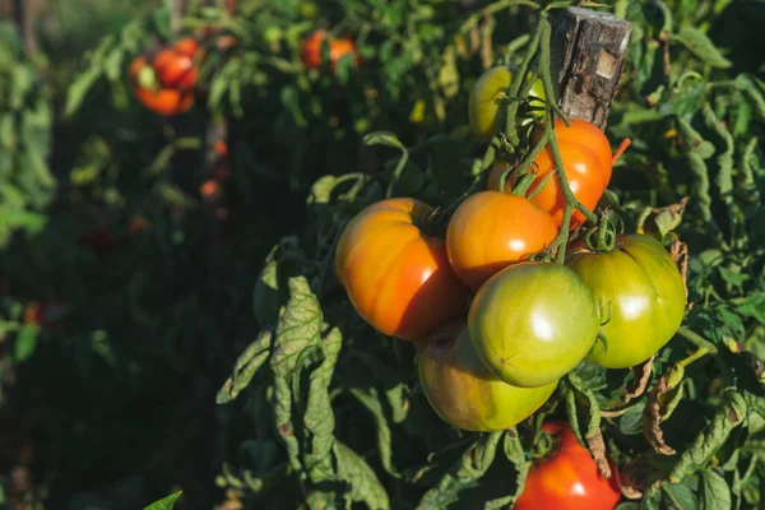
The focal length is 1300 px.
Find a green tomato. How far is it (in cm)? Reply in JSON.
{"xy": [472, 385], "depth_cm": 70.0}
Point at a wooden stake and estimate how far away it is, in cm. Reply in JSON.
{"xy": [588, 61], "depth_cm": 77.5}
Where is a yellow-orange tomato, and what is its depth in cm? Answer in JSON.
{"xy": [398, 270], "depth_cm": 72.0}
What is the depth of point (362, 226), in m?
0.741
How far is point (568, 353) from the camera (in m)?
0.651
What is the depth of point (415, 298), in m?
0.721
